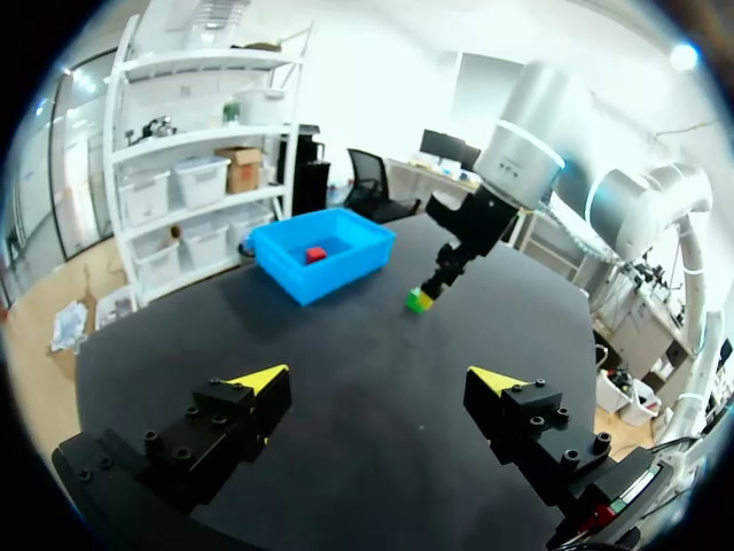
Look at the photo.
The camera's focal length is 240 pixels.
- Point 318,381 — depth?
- The depth is 0.260 m.
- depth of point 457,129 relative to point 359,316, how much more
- That's about 2.594 m.
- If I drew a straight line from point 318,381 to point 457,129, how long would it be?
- They're about 3.817 m apart.
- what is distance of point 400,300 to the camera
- Approximately 0.425 m.
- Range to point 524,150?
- It's roughly 0.193 m from the lens.
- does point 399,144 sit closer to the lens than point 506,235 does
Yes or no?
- No.
